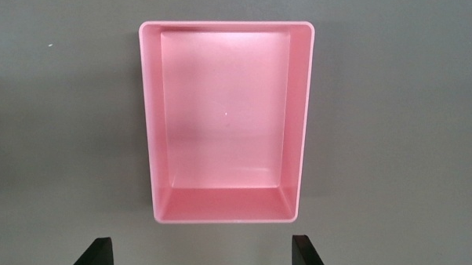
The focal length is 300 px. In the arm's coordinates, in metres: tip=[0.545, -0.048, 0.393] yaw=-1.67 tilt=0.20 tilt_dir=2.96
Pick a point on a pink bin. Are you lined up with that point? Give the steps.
Pink bin: pixel (226, 84)
Going straight down, the gripper lands at: (217, 94)
Offset right in the picture: about 0.016 m
Offset up in the picture: about 0.019 m
Picture right, in the arm's axes = (cos(yaw), sin(yaw)) = (cos(-1.67), sin(-1.67)) = (-0.099, -0.995)
Picture up, in the arm's axes = (-sin(yaw), cos(yaw)) = (0.995, -0.099)
Move = offset right * picture right + offset up * picture up = 0.016 * (-0.099, -0.995) + 0.019 * (0.995, -0.099) = (0.017, -0.018) m
New position = tip + move = (0.545, -0.048) + (0.017, -0.018) = (0.562, -0.066) m
Distance to move = sqrt(0.017^2 + (-0.018)^2) = 0.025 m
Lined up (within 0.02 m)? 0.025 >= 0.02, so no
